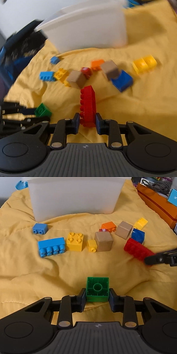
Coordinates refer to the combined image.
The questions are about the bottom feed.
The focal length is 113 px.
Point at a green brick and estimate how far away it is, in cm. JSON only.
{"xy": [97, 289], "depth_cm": 14.4}
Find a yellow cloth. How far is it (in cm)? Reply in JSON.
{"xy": [22, 271], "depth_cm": 15.0}
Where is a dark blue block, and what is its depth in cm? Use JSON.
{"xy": [138, 235], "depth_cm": 23.7}
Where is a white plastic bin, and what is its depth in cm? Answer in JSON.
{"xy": [75, 190], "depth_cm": 20.2}
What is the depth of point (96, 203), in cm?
25.7
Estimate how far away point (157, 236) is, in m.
0.274
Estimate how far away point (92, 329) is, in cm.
5.7
